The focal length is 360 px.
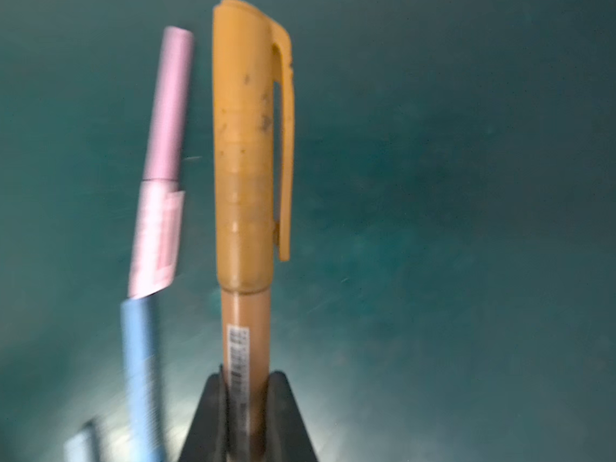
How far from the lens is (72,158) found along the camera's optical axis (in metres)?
0.196

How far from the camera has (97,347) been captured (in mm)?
198

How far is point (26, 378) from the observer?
0.661ft

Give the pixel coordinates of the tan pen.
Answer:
[246, 317]

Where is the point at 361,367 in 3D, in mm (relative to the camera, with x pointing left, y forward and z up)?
(-23, 190, -60)

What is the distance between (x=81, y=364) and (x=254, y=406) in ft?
0.548

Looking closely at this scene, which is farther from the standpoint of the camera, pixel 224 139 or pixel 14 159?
pixel 14 159

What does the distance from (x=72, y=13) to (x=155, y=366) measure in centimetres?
20.5

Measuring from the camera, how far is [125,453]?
19.9 cm

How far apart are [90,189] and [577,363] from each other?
252mm

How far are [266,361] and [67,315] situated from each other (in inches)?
6.75

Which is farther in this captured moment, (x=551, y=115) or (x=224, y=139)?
(x=551, y=115)

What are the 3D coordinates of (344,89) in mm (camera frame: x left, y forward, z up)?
(-18, 187, 69)

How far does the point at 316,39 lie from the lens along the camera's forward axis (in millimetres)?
187

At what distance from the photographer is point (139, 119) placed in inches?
7.61

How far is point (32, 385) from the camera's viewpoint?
0.661 ft

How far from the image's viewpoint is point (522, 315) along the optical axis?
18.6cm
